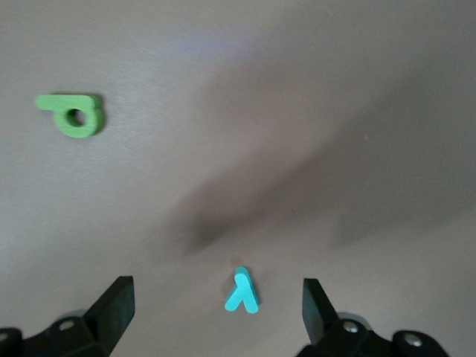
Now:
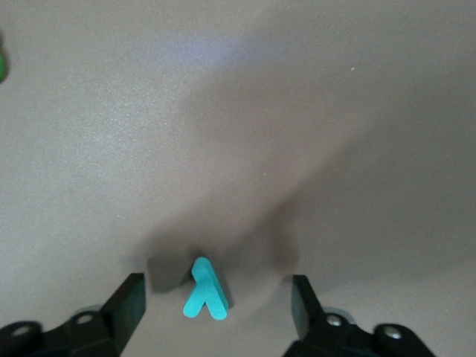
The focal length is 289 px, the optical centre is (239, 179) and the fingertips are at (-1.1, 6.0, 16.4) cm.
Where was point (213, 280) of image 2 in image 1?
[249, 283]
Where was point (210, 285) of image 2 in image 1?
[247, 287]
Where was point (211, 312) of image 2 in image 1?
[246, 307]
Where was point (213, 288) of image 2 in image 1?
[249, 290]
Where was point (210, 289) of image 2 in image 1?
[247, 290]
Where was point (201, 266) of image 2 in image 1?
[242, 274]
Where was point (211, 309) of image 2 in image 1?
[246, 304]
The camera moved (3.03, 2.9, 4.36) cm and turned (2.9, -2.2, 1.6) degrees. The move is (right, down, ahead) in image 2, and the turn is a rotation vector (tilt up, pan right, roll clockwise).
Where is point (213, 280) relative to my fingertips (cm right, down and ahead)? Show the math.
Same point in image 1: (249, 283)
Lens distortion: small
Without the rotation = (249, 283) rotated by (-2.9, 2.2, -1.6) degrees = (264, 300)
Shift in x = 264 − 213 = 51 px
Pixels from centre = 264 − 239 = 25 px
Depth = (focal length × move right − pixels from centre × move ahead) / shift = (289 × 3.03 − 25 × 4.36) / 51 = (875.67 − 109) / 51 = 766.67 / 51 = 15.0 cm
Right of the camera = (x − centre x) × depth / focal length = (213 − 239) × 15.0 / 289 = -1.3 cm
Down from the camera = (y − centre y) × depth / focal length = (280 − 179) × 15.0 / 289 = 5.2 cm
From the fingertips = (right, down, depth) − fingertips = (-1.3, 5.2, 15.0) − (-1.1, 6.0, 16.4) = (-0.2, -0.8, -1.4) cm
Between the fingers? yes
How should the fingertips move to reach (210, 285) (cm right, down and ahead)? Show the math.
Same point in image 1: (247, 287)
Lens distortion: small
Without the rotation = (247, 287) rotated by (-2.9, 2.2, -1.6) degrees = (262, 304)
Shift in x = 262 − 210 = 52 px
Pixels from centre = 262 − 239 = 23 px
Depth = (focal length × move right − pixels from centre × move ahead) / shift = (289 × 3.03 − 23 × 4.36) / 52 = (875.67 − 100.28) / 52 = 775.39 / 52 = 14.9 cm
Right of the camera = (x − centre x) × depth / focal length = (210 − 239) × 14.9 / 289 = -1.5 cm
Down from the camera = (y − centre y) × depth / focal length = (285 − 179) × 14.9 / 289 = 5.5 cm
From the fingertips = (right, down, depth) − fingertips = (-1.5, 5.5, 14.9) − (-1.1, 6.0, 16.4) = (-0.4, -0.5, -1.5) cm
Between the fingers? yes
